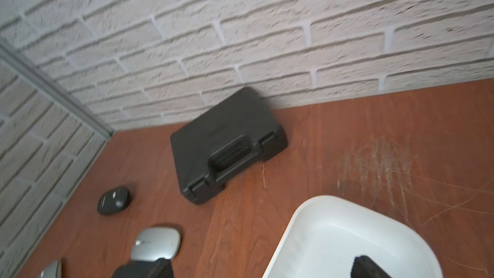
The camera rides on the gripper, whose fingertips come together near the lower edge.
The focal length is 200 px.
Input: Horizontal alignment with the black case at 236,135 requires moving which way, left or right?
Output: left
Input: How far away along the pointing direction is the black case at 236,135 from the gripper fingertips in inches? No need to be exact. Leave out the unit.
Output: 13
